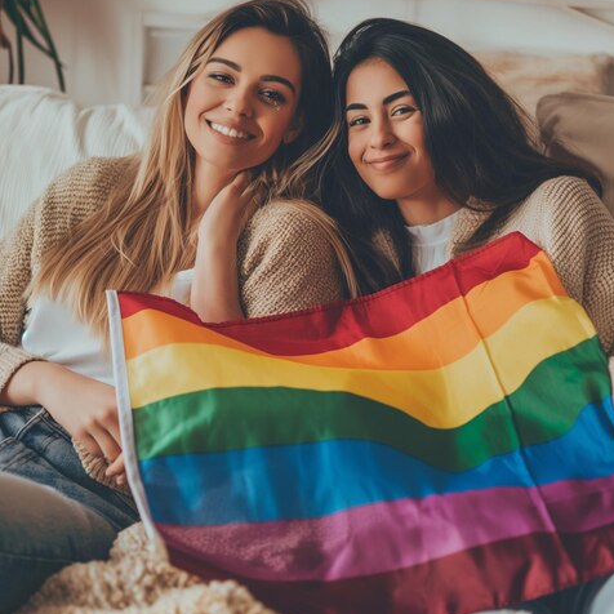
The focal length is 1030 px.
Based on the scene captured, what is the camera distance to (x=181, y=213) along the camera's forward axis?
1627mm

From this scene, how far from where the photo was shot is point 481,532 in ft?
3.75

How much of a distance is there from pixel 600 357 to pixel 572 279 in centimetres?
14

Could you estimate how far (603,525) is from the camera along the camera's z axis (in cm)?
116

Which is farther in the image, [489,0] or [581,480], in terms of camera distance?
[489,0]

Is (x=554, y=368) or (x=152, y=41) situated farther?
(x=152, y=41)

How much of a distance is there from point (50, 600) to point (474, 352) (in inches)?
22.9

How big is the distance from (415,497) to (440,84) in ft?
2.14

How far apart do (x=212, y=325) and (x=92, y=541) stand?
0.30 meters

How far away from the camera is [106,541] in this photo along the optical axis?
125 cm

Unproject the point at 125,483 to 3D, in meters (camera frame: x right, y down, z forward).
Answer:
(-0.24, 0.23, 1.36)

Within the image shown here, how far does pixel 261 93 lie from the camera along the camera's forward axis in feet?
5.19

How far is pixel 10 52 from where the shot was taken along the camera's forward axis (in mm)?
2404

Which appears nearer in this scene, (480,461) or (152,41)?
(480,461)

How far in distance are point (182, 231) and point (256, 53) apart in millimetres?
298

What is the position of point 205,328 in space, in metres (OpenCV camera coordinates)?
(-0.13, 0.03, 1.30)

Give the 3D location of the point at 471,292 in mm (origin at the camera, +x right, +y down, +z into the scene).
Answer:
(221, -20, 1383)

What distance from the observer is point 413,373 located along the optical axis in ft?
4.30

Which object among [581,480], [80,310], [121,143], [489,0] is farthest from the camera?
[489,0]

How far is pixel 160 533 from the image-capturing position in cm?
110

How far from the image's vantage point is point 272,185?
5.38 feet

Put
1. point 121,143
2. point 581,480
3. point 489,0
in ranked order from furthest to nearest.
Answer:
point 489,0, point 121,143, point 581,480

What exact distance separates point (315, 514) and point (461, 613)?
0.63 ft
